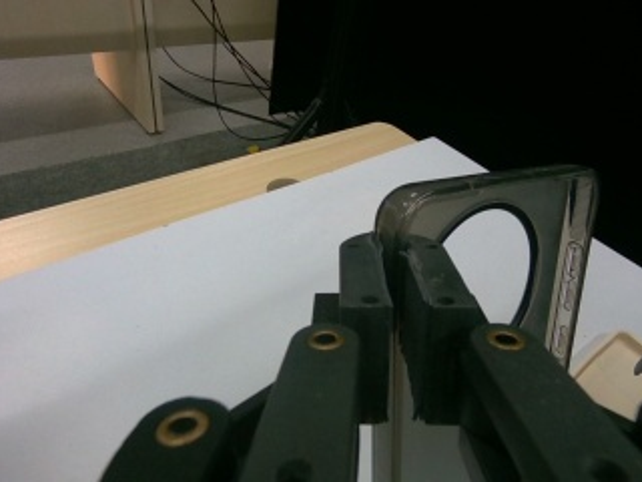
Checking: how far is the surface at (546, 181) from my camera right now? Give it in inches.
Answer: About 5.6 inches from the camera.
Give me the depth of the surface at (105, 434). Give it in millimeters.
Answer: 269 millimeters.
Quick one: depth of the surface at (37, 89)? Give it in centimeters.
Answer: I'd say 184.7 centimeters.
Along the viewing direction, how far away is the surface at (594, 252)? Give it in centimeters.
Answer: That's 46.3 centimeters.
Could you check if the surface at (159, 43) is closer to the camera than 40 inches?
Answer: No.
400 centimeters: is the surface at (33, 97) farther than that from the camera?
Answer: No.
